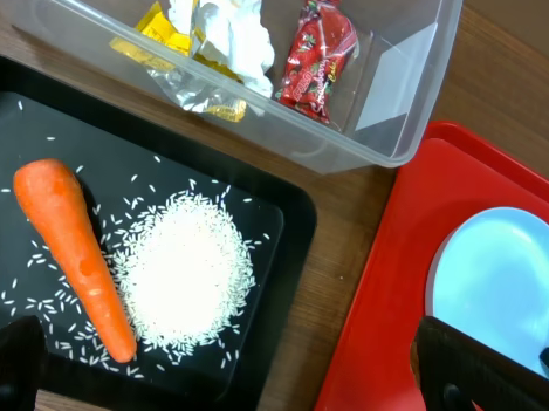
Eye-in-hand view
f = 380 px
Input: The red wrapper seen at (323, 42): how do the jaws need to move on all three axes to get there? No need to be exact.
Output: 8 cm to the right, 5 cm up, 28 cm forward
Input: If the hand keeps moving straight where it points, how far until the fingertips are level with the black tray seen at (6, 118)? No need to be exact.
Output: 20 cm
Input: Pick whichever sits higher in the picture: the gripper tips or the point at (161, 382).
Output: The gripper tips
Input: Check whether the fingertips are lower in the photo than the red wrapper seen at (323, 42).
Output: Yes
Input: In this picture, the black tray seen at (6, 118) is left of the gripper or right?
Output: Left
